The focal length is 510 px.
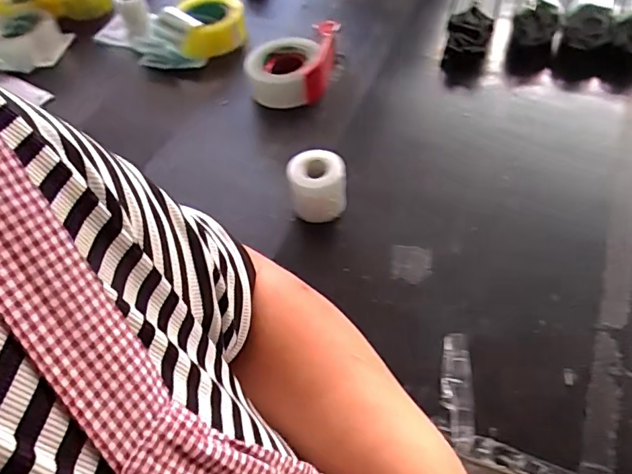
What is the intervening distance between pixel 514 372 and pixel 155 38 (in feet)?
2.511

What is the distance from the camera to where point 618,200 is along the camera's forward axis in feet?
2.039

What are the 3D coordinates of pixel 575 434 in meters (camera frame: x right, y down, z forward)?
(0.235, 0.178, 0.466)

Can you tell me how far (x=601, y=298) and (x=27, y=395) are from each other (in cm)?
54.8

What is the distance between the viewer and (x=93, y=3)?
0.971 m

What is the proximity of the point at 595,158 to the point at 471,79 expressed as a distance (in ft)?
1.065

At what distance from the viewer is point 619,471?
0.444m

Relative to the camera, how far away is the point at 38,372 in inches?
6.98

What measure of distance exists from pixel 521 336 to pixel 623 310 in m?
0.111

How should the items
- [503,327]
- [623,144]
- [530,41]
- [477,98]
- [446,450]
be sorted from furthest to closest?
[530,41]
[477,98]
[623,144]
[503,327]
[446,450]

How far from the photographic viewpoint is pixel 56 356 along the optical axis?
182 mm

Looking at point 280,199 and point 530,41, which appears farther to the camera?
point 530,41

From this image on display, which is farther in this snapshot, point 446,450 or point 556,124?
point 556,124

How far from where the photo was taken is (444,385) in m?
0.507

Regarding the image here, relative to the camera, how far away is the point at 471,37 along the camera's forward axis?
863 mm

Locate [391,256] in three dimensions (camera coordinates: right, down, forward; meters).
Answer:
(0.090, 0.024, 0.612)

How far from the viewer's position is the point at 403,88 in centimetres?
84.4

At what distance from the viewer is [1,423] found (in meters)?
0.164

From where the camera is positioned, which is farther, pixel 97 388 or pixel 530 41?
pixel 530 41

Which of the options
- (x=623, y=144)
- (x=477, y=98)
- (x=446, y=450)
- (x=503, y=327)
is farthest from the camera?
(x=477, y=98)

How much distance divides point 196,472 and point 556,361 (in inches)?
16.46

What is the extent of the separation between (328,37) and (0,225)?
71.6cm

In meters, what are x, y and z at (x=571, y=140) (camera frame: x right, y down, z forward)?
(0.332, -0.125, 0.669)
